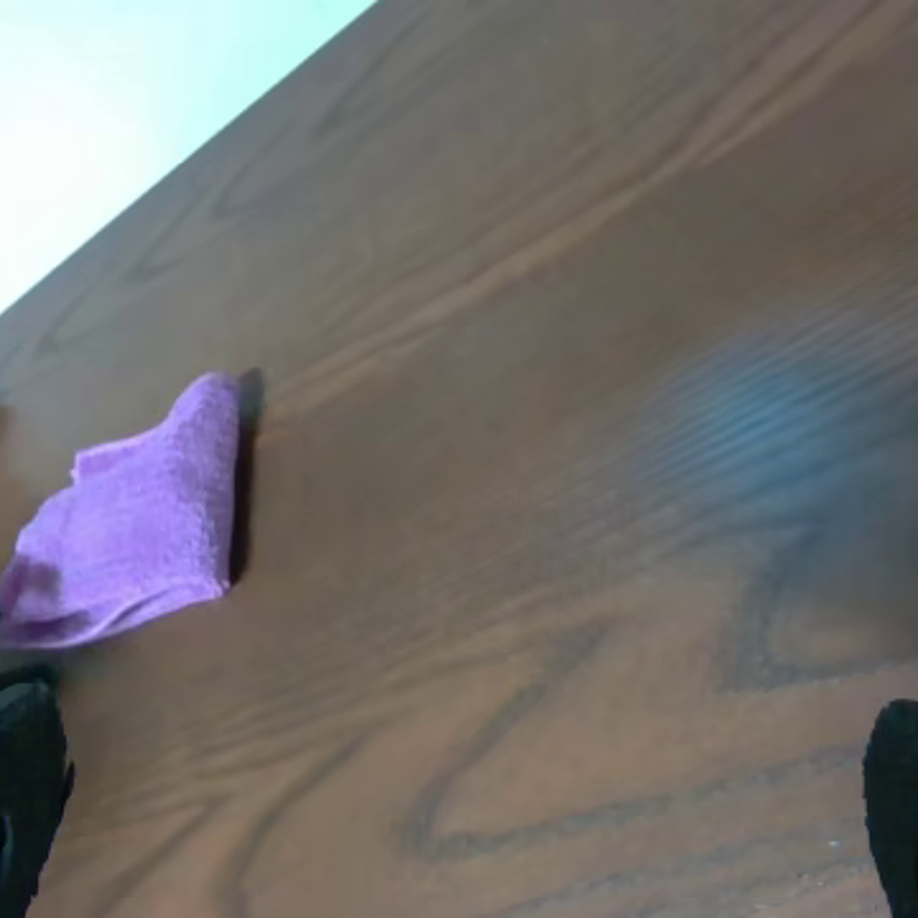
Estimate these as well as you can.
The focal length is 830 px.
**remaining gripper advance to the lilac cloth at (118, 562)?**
Approx. 11.5in.

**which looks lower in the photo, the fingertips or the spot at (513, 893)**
The spot at (513, 893).

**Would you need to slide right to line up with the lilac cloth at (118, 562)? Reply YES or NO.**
NO

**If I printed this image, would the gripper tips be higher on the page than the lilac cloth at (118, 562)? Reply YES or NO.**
NO.

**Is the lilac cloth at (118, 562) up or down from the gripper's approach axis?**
Down.

